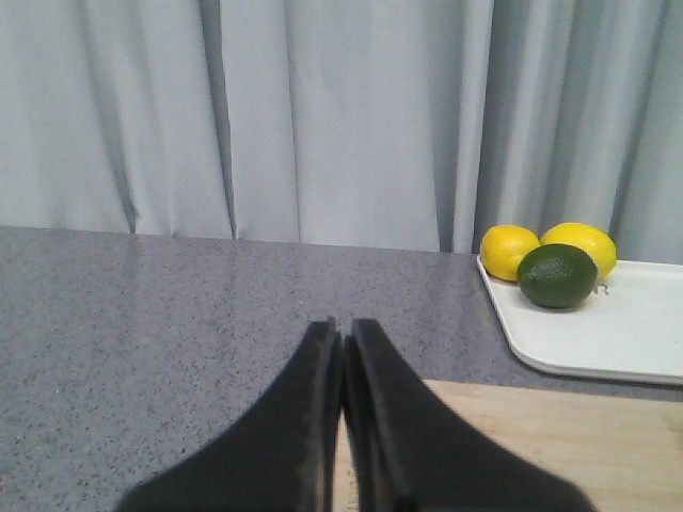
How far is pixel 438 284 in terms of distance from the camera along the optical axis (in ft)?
1.97

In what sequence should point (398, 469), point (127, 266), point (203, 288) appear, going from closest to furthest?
point (398, 469), point (203, 288), point (127, 266)

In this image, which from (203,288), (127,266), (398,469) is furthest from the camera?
(127,266)

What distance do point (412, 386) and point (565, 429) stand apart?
12.03 inches

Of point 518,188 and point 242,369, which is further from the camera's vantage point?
point 518,188

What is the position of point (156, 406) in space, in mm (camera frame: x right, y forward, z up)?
(-131, 370, -123)

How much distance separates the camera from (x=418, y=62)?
0.63 meters

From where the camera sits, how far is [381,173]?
0.68 meters

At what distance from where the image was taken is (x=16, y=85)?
0.66 meters

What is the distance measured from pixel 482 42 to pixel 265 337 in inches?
16.52

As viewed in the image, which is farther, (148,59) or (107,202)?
(107,202)

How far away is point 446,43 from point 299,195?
0.860 ft

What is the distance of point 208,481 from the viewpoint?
0.06 m

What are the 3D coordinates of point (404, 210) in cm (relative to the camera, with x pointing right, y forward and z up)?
(8.3, 69.2, 2.9)

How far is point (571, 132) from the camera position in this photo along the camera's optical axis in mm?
692

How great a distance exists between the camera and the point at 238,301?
0.54m

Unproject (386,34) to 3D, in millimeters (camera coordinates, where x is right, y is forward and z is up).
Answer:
(52, 621, 234)

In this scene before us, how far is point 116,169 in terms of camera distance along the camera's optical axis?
691 millimetres

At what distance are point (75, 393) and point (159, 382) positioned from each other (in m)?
0.06

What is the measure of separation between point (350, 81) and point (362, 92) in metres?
0.02

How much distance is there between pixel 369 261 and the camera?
0.66 m

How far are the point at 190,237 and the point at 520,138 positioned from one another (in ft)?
1.48

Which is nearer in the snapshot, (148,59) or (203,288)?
(203,288)
